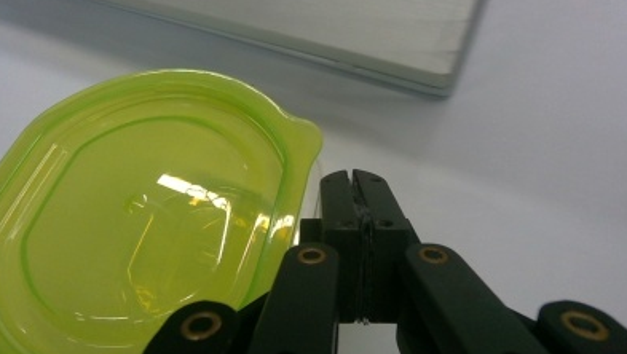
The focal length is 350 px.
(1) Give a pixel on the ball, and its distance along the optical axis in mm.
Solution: This image doesn't seem to have a ball in it.
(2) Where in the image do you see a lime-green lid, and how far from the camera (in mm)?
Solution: column 142, row 220, 170 mm
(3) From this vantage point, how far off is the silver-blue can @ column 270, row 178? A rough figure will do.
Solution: No silver-blue can in view, so I can't say.
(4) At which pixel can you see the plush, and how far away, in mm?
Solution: The camera can't see the plush from here.
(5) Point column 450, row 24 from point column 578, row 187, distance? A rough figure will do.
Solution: Around 106 mm.
